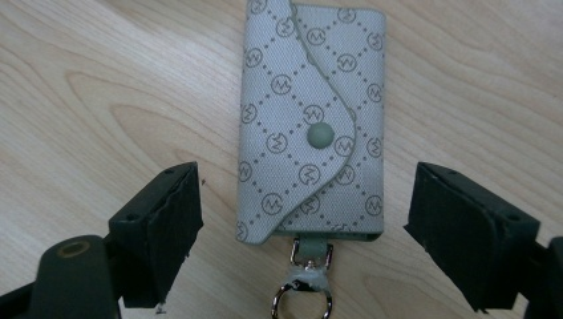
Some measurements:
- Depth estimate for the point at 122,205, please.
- 13.8 cm
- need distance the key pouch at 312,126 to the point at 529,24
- 13.3 cm
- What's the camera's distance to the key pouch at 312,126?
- 11.5 cm
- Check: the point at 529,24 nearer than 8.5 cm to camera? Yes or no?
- No
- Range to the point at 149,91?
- 14.2 cm
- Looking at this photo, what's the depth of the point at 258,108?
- 11.9 cm
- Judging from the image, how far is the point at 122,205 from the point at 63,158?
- 3.7 cm
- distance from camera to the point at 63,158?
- 13.9 cm
